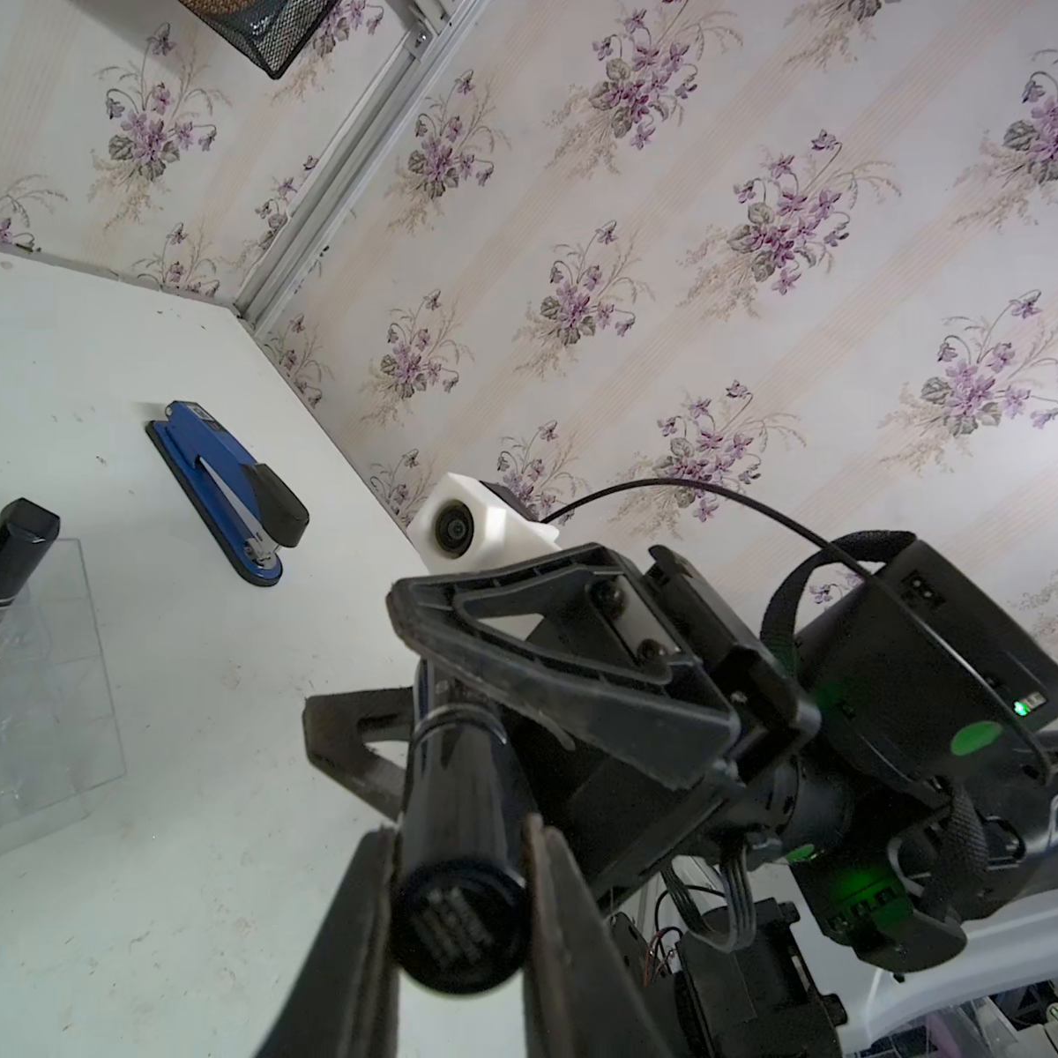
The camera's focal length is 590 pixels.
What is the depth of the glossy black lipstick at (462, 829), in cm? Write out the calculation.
True size: about 1.7 cm
Edge pixels: (399, 826), (522, 833)
Size in pixels = sqrt((522 - 399)^2 + (833 - 826)^2) = 123 px
Distance from the camera = focal length * true size / size in pixels = 590 * 1.7 / 123 = 8.2 cm
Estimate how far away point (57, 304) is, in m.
0.50
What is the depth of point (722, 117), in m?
0.61
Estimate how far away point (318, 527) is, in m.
0.56
